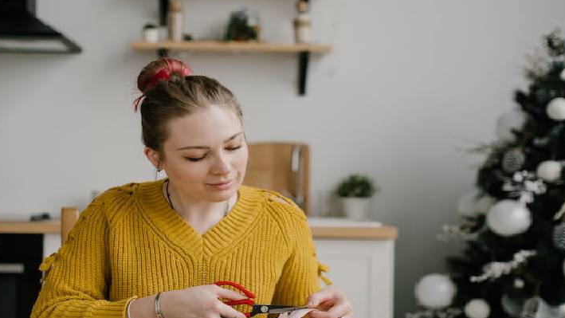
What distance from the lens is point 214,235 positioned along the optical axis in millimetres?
1425

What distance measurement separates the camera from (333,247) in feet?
9.37

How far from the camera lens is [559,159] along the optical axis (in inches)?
102

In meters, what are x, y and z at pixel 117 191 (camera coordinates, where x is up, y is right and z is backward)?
(-0.07, -0.35, -1.52)

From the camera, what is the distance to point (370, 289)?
9.38ft

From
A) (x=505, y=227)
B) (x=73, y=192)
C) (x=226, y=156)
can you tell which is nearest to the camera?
(x=226, y=156)

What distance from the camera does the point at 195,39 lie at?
341 centimetres

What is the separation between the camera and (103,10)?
3.43 meters

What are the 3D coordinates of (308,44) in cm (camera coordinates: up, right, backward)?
(51, 11, -328)

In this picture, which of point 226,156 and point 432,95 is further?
point 432,95

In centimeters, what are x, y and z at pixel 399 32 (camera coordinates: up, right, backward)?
(59, 55, -348)

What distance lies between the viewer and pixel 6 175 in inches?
134

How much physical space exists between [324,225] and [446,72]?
1.09 m

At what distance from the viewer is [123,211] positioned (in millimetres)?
1450

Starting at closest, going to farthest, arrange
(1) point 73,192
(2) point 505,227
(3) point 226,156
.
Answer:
(3) point 226,156 → (2) point 505,227 → (1) point 73,192

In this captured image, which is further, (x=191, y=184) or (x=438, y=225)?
(x=438, y=225)

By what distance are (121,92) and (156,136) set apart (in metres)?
2.09

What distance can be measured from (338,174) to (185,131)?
2.15 m

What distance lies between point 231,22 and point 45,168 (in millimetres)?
1112

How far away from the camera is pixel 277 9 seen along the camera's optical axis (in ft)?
11.3

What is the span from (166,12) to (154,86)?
6.67 feet

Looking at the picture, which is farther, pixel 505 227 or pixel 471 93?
pixel 471 93

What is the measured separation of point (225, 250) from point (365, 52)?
2.22 m
